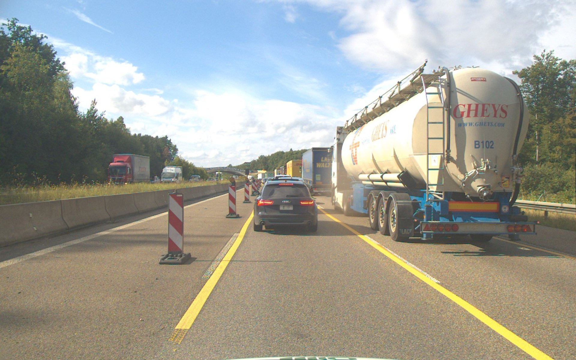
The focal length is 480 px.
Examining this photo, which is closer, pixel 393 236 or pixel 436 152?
pixel 436 152

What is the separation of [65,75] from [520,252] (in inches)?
2580

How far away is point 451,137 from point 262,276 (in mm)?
4839

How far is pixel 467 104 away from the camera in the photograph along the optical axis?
954cm

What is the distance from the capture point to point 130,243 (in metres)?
11.1

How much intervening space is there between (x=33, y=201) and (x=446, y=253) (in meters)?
10.5

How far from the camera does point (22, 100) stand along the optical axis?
5315 cm

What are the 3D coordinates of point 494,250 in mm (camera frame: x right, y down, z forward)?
(4313, 1499, 10331)

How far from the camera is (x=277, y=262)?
8.91 meters

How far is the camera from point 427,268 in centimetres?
832

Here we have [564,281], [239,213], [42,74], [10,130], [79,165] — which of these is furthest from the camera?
[79,165]

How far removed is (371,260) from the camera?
9147 mm

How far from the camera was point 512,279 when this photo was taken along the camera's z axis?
7.44m

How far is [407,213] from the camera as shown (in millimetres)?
11431

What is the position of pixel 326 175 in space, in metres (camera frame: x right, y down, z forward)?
(2.88, -0.14, 41.22)

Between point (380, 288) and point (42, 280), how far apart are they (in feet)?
16.2

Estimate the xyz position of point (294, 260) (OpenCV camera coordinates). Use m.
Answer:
(0.04, 1.49, 9.08)

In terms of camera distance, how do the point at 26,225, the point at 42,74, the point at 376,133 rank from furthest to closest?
1. the point at 42,74
2. the point at 376,133
3. the point at 26,225

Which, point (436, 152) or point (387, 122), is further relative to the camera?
point (387, 122)

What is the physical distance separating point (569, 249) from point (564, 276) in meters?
3.45

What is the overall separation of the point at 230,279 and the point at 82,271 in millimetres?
2514

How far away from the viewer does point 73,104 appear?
6284cm

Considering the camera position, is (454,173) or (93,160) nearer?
(454,173)
